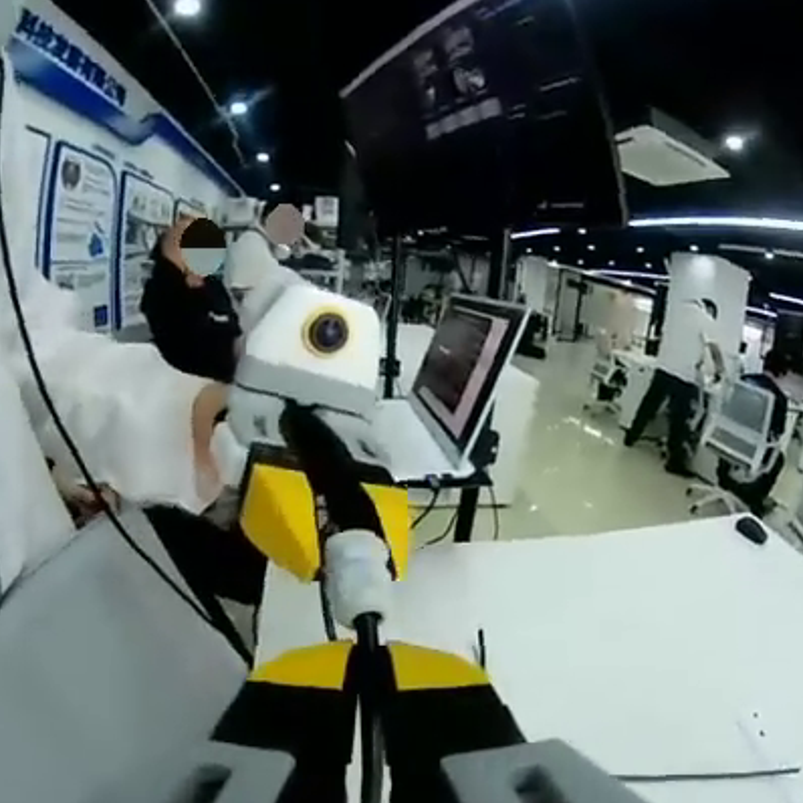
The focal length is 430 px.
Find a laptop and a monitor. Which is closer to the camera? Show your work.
Laptop: at (426, 430), depth ≈ 73.1 cm
Monitor: at (481, 329), depth ≈ 63.5 cm
Comparison: 63.5 < 73.1
Closer: monitor
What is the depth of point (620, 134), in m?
1.923
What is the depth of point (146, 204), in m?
2.163
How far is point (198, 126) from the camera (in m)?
2.516
